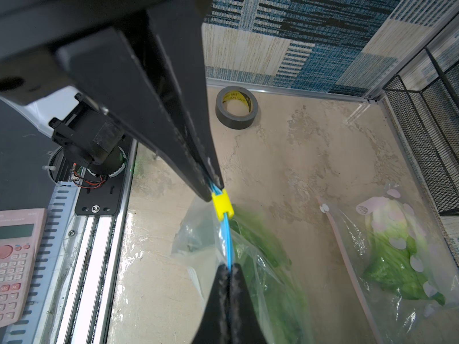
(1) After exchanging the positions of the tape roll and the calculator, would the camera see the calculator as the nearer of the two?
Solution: no
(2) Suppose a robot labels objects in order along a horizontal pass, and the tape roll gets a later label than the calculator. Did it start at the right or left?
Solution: left
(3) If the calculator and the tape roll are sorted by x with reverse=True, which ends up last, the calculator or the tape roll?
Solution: the calculator
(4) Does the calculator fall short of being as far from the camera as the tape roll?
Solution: yes
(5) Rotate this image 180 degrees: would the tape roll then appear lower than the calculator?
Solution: yes
